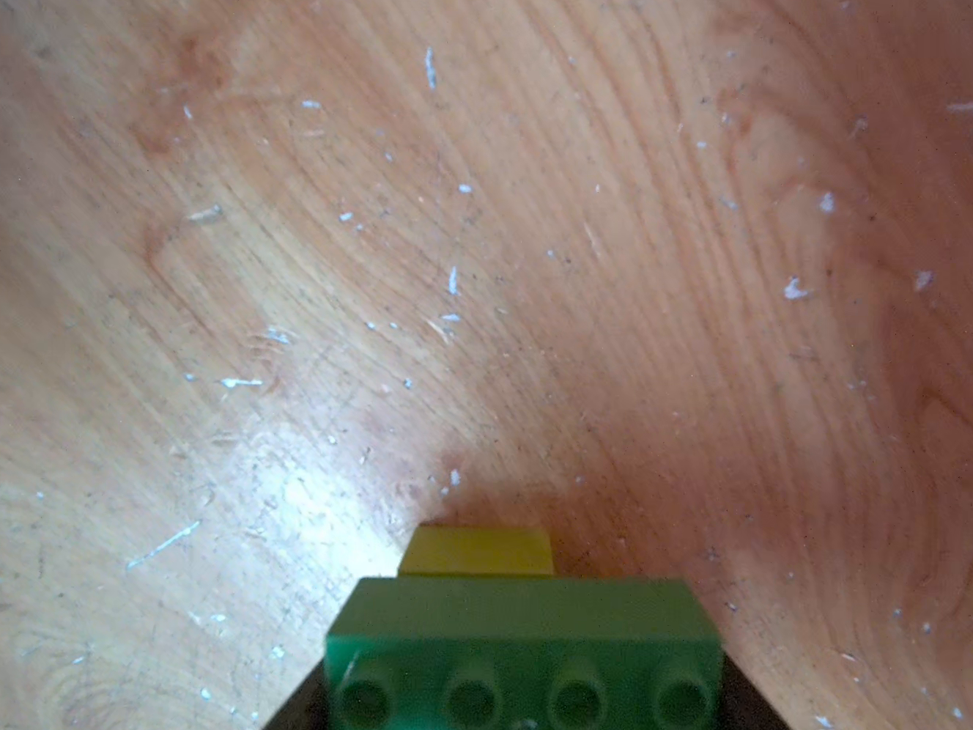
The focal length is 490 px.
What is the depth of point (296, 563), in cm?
12.2
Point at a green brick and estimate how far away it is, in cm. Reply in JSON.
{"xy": [537, 686], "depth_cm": 7.1}
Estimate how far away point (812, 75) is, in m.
0.10
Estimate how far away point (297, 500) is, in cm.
12.0
